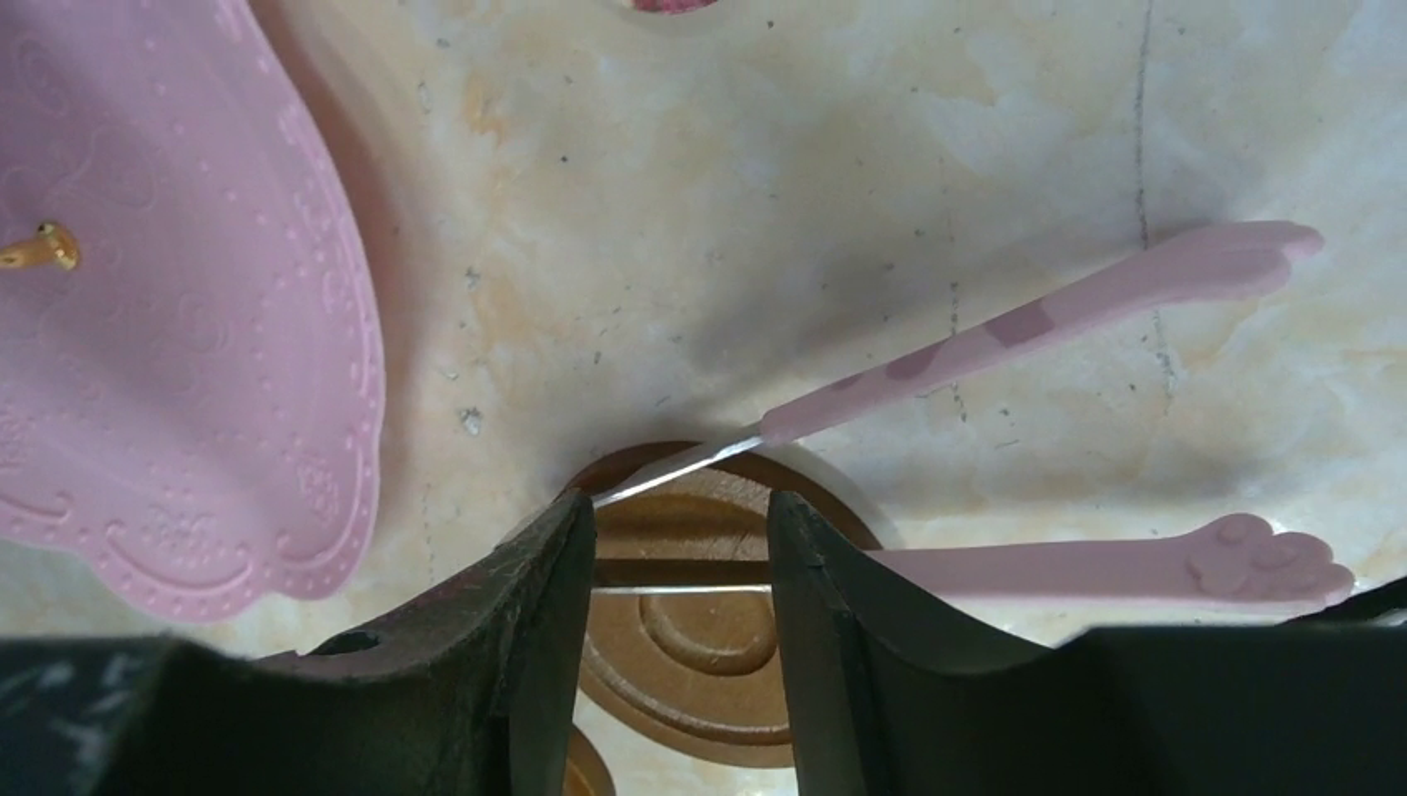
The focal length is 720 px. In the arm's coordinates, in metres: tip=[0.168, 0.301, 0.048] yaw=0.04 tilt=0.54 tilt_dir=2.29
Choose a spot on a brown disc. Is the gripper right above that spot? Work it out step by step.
Brown disc: at (681, 667)
Going straight down, the gripper lands at: (734, 429)
Offset right in the image ≈ -0.012 m
Offset up in the image ≈ -0.081 m
Image right, in the arm's axes = (cos(yaw), sin(yaw)) = (cos(0.04), sin(0.04)) = (0.999, 0.040)
Image up, in the arm's axes = (-sin(yaw), cos(yaw)) = (-0.040, 0.999)
Move = offset right × image right + offset up × image up = -0.012 × (0.999, 0.040) + (-0.081) × (-0.040, 0.999) = (-0.009, -0.081) m
New position = tip + move = (0.168, 0.301) + (-0.009, -0.081) = (0.159, 0.220) m
Length of the move = √((-0.009)² + (-0.081)²) = 0.081 m
Lined up (within 0.02 m)? 0.081 ≥ 0.02, so no
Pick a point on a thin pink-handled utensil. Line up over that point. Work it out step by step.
Thin pink-handled utensil: at (1223, 264)
Going straight down, the gripper lands at: (734, 429)
Offset right in the image ≈ 0.091 m
Offset up in the image ≈ 0.051 m
Image right, in the arm's axes = (cos(yaw), sin(yaw)) = (cos(0.04), sin(0.04)) = (0.999, 0.040)
Image up, in the arm's axes = (-sin(yaw), cos(yaw)) = (-0.040, 0.999)
Move = offset right × image right + offset up × image up = 0.091 × (0.999, 0.040) + 0.051 × (-0.040, 0.999) = (0.089, 0.055) m
New position = tip + move = (0.168, 0.301) + (0.089, 0.055) = (0.257, 0.356) m
Length of the move = √(0.089² + 0.055²) = 0.105 m
Lined up already (within 0.02 m)? 0.105 ≥ 0.02, so no
